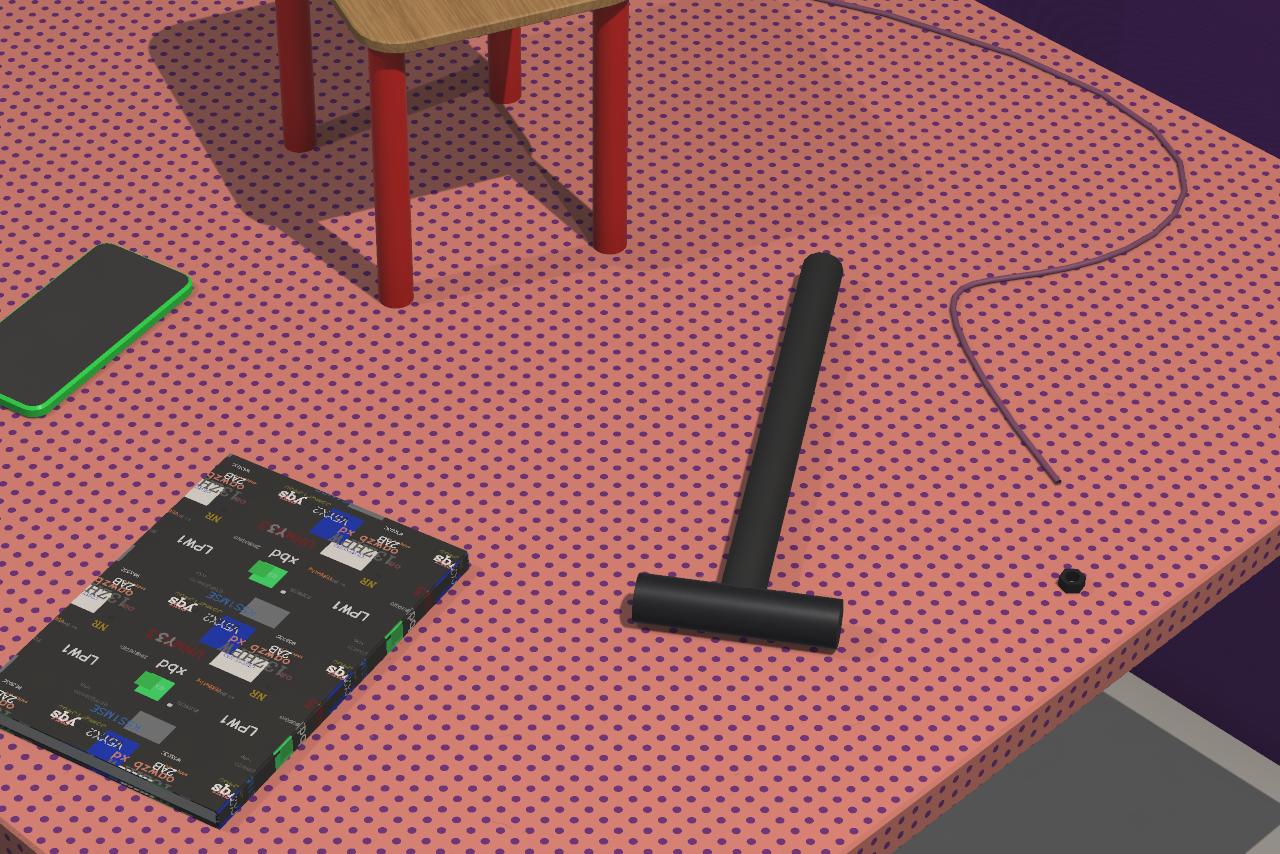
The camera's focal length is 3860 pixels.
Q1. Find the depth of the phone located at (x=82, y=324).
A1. 2.25 meters.

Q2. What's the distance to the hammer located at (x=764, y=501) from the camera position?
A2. 2.11 meters.

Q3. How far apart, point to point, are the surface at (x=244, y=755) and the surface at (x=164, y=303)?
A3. 0.39 meters.

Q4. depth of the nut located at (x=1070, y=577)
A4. 2.10 meters.

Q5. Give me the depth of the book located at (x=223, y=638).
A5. 2.04 meters.

